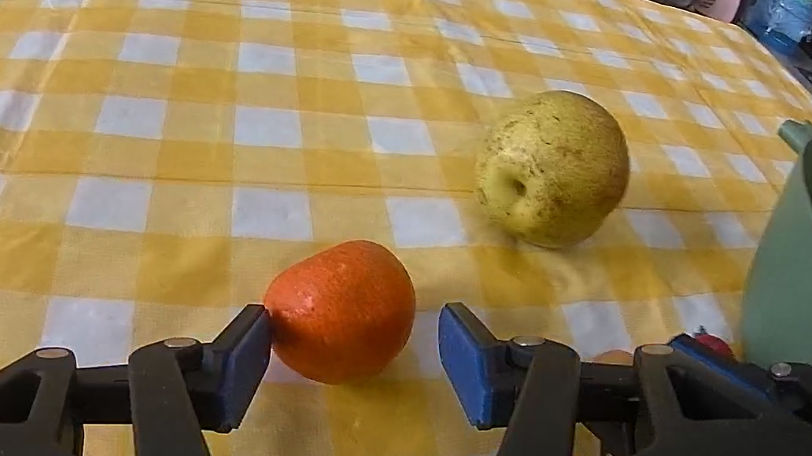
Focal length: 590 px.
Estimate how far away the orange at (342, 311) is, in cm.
16.7
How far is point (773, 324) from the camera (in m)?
0.17
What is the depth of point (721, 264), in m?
0.26
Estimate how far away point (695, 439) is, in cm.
6.3
